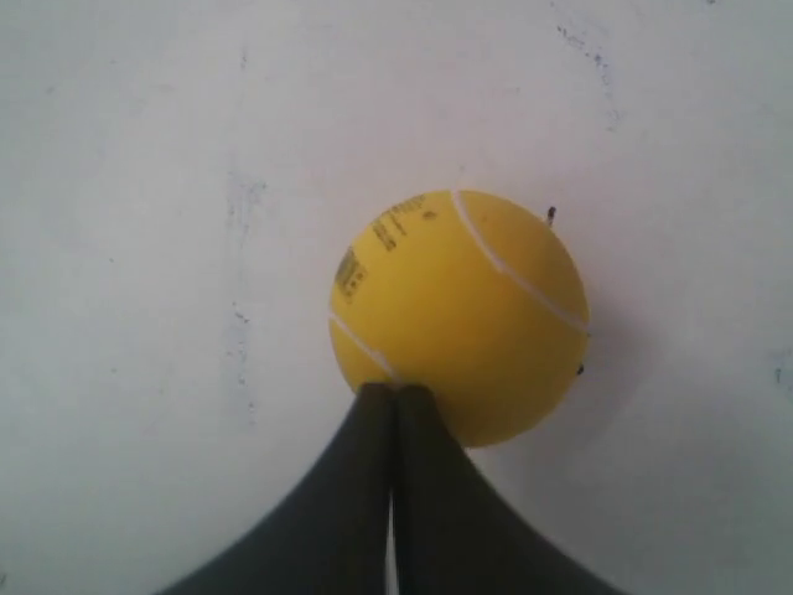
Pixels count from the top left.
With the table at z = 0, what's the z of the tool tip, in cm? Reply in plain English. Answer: The drop is 6.1 centimetres.
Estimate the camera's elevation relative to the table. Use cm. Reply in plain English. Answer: It's 17.6 centimetres up.
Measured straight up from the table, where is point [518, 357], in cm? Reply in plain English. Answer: It's 5.3 centimetres up.
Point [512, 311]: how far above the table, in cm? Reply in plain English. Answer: Its height is 5.3 centimetres.
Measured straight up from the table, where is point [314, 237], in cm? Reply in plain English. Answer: It's 0.0 centimetres up.
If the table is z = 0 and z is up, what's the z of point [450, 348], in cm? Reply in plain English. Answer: Its height is 5.7 centimetres.
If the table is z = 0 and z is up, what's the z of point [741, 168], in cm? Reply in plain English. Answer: Its height is 0.0 centimetres.
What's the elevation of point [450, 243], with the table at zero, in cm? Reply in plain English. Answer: Its height is 5.0 centimetres.
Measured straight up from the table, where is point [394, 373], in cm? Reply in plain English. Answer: It's 5.6 centimetres up.
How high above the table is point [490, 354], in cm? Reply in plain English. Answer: Its height is 5.5 centimetres.
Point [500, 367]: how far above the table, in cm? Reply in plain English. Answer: It's 5.4 centimetres up.
